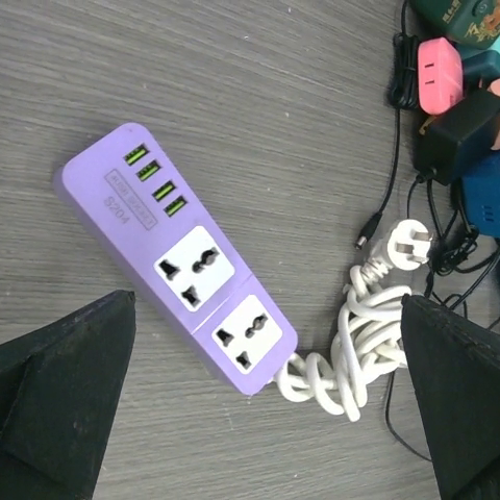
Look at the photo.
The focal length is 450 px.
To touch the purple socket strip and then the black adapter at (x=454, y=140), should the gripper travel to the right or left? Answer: Right
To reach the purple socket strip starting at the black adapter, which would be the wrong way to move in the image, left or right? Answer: Right
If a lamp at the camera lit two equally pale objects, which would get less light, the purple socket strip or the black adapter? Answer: The black adapter
